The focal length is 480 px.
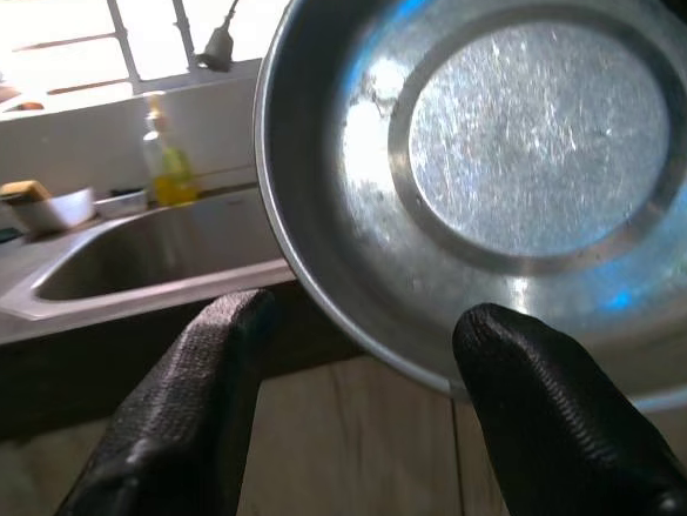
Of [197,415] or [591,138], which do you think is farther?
[591,138]

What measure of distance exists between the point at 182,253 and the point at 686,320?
79.3 centimetres

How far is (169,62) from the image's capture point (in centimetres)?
90.2

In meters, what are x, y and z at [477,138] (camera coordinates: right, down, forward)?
(0.044, -0.039, 0.157)

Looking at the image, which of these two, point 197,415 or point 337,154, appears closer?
point 197,415

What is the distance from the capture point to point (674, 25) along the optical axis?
0.462ft

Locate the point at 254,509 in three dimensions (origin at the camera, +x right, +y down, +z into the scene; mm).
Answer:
(-88, 247, 460)

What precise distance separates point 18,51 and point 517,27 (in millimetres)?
1091

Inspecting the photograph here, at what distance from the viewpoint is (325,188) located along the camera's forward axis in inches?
6.21

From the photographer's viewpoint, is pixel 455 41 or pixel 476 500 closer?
pixel 455 41

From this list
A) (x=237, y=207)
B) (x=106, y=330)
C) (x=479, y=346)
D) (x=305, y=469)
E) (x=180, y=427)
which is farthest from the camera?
(x=237, y=207)

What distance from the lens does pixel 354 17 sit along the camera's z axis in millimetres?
155

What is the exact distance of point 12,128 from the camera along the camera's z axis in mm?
799

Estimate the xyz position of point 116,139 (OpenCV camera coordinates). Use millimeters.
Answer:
(-400, -209, 831)

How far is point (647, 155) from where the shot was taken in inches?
5.74

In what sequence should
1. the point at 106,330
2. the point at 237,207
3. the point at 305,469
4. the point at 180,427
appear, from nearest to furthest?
the point at 180,427
the point at 106,330
the point at 305,469
the point at 237,207

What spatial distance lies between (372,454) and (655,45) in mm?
418

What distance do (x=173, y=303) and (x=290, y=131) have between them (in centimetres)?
26.2

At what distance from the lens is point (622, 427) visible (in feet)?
0.201

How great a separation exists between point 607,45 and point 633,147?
0.033m

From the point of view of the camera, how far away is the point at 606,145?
0.148 metres

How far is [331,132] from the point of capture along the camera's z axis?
0.161 metres

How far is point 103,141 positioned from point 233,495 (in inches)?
35.08
